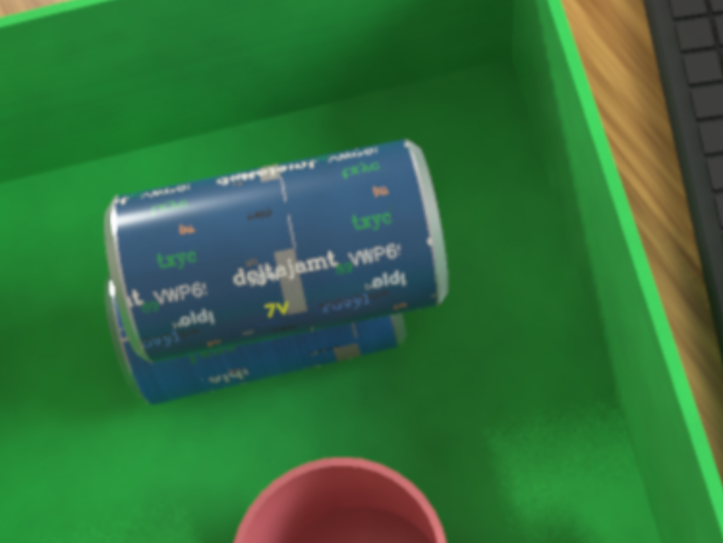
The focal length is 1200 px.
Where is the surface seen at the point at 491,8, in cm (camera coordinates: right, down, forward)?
(6.1, -12.3, 56.6)

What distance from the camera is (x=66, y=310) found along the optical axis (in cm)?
58.0

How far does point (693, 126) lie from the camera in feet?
1.870

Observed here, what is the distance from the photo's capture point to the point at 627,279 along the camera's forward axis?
0.450 m

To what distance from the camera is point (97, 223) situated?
1.958 ft

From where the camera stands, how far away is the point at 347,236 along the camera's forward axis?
436 mm

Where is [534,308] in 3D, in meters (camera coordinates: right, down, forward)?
(0.080, 0.017, 0.554)

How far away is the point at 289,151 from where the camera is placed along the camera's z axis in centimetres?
60.1

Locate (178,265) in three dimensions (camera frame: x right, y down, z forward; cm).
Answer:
(-6.6, -0.2, 43.4)

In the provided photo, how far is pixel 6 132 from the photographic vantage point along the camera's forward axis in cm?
57.3

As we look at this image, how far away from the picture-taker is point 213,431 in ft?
1.794

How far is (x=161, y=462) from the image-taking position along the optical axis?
1.784ft
